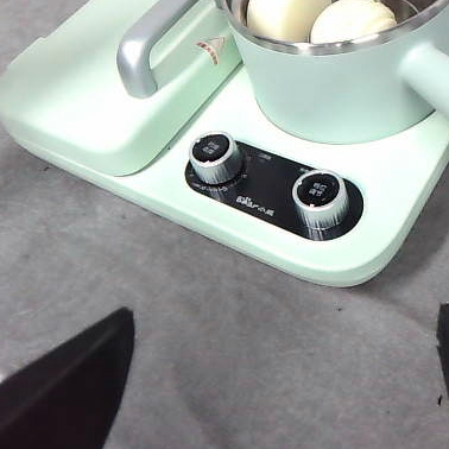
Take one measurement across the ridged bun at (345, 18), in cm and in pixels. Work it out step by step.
Actual size ~ 5.2 cm
Edges: (314, 22), (393, 14)
Apparent size = sqrt((393 - 314)**2 + (22 - 14)**2) = 79 px
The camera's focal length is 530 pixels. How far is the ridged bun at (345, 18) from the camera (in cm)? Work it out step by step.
Depth = focal length * actual size / apparent size = 530 * 5.2 / 79 = 34.9 cm
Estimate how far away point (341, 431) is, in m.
0.311
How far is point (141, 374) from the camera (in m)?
0.356
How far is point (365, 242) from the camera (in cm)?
31.9
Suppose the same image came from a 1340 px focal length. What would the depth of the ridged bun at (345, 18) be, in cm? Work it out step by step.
Depth = focal length * actual size / apparent size = 1340 * 5.2 / 79 = 88.2 cm
